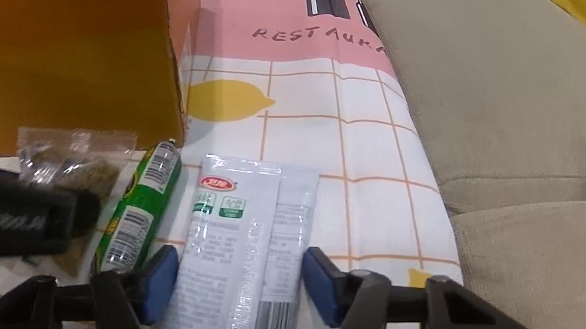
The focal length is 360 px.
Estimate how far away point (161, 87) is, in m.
0.179
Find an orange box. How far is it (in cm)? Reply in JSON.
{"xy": [60, 24], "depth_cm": 14.5}
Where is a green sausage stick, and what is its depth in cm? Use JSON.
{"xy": [127, 238], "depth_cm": 15.0}
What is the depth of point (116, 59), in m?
0.164
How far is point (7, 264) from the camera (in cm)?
16.1
